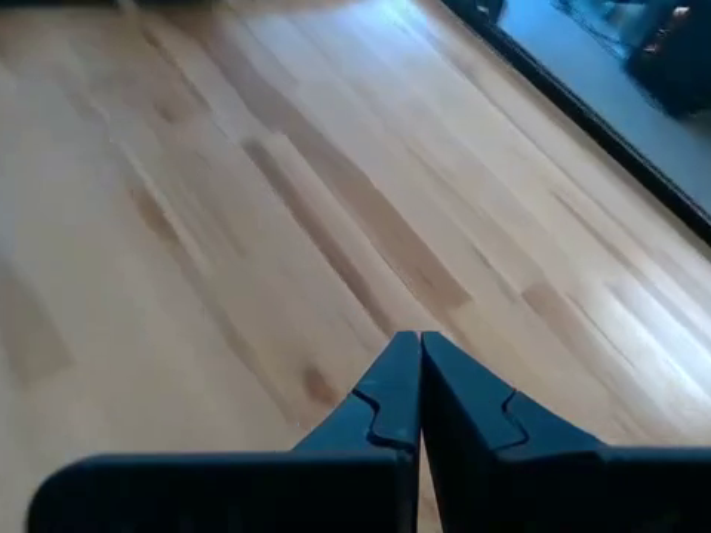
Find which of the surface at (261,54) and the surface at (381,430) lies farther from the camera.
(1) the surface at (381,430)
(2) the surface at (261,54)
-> 2
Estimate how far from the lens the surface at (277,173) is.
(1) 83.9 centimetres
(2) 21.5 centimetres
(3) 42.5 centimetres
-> 3
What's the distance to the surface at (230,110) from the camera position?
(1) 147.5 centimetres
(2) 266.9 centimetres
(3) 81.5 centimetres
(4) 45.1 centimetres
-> 4
